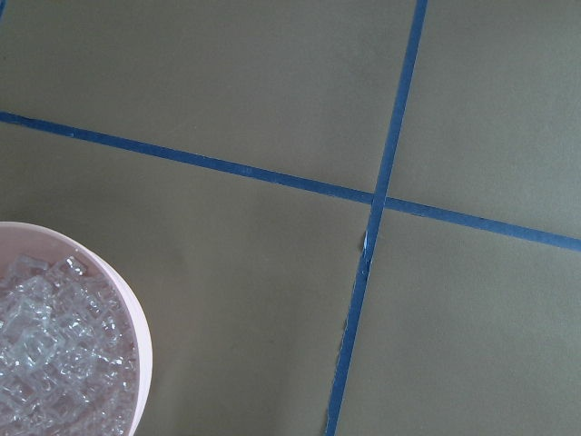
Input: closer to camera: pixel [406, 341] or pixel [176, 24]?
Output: pixel [406, 341]
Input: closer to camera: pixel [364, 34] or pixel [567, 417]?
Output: pixel [567, 417]
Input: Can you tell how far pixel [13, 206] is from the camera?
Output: about 38.5 cm
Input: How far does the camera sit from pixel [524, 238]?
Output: about 36.0 cm
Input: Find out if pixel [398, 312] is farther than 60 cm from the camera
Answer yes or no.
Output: no
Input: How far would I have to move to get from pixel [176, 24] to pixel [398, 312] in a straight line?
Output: about 33.9 cm
